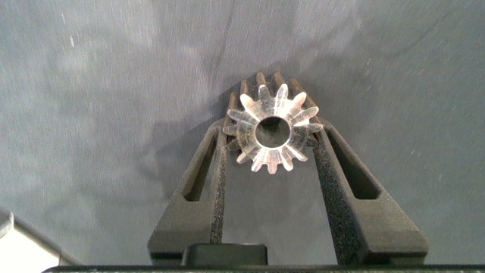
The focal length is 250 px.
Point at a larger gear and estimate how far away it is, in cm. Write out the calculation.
Location: (278, 108)
Edges: (239, 144), (317, 107)
Size in pixels = √((317 - 239)² + (144 - 107)²) = 86 px
True size ≈ 3.7 cm
Depth = focal length × true size / size in pixels = 250 × 3.7 / 86 = 10.8 cm
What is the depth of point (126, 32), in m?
0.109
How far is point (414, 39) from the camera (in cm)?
11.1
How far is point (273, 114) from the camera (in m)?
0.103
